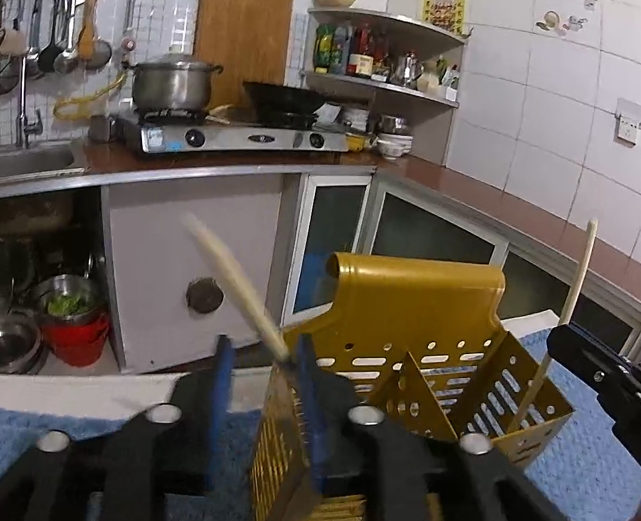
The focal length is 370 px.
So how far away from us is the kitchen counter at (205,164) in this picture? A rough figure will do. I'd say 85 cm.
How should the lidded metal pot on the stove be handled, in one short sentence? Hold it by both side handles and keep it level, in case it is hot or full.
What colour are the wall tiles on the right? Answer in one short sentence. The wall tiles on the right are white.
How far is pixel (260,61) from where the picture was taken? A rough figure will do. Looks like 134 cm.
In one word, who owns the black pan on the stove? Unknown
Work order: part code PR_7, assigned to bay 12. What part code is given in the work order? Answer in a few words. PR_7
I want the depth gap: how far behind the yellow perforated utensil holder at (435,371) is pixel (313,269)? A rough figure will do. My estimate is 110 cm.
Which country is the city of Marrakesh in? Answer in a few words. Morocco
